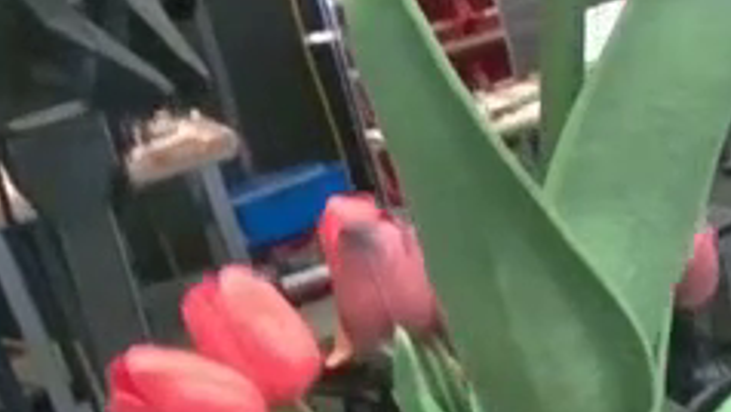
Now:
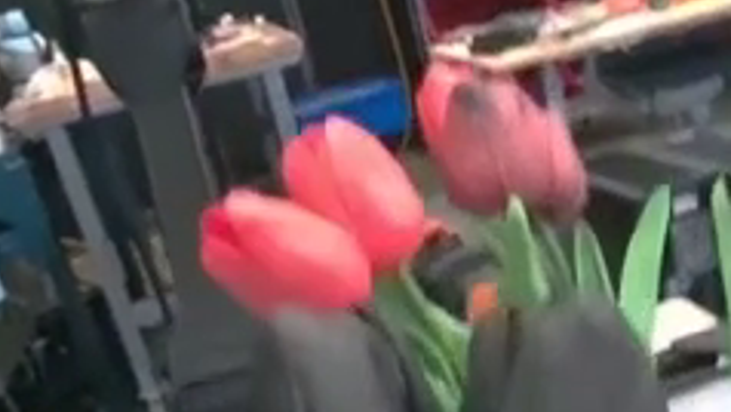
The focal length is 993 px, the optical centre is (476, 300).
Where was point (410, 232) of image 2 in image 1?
[304, 367]
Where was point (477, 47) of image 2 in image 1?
hidden
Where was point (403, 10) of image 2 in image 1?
[340, 96]
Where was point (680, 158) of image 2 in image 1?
hidden
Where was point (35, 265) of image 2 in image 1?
out of view
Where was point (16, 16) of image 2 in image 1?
out of view
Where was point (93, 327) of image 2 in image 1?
out of view
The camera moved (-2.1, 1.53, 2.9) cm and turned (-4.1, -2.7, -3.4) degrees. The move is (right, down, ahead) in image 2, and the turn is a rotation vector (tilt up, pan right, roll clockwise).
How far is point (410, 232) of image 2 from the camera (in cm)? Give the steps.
Same point in image 1: (304, 367)
Lens distortion: small
Without the rotation = (304, 367) rotated by (4.1, 2.7, 3.4) degrees = (351, 287)
Shift in x = 351 − 410 = -59 px
Pixels from centre = 351 − 476 = -125 px
Depth = (focal length × move right − pixels from centre × move ahead) / shift = (993 × (-2.1) − (-125) × 2.9) / (-59) = (-2085.3 − (-362.5)) / (-59) = -1722.8 / (-59) = 29.2 cm
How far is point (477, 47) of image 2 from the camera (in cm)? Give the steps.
Same point in image 1: hidden, so can't triangulate
Depth ≈ 313.7 cm
